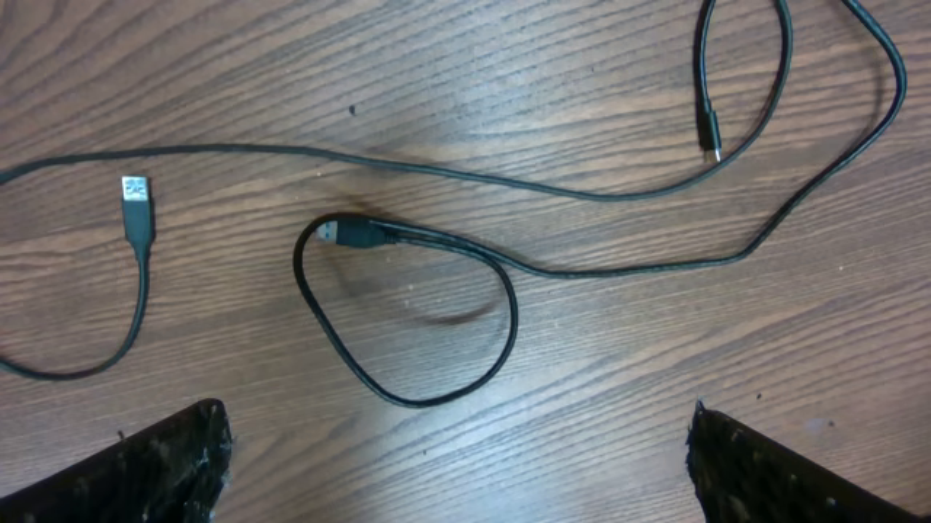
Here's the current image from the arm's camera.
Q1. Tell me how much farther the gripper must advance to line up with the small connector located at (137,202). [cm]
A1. 18.3 centimetres.

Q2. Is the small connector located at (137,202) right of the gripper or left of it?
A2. Left.

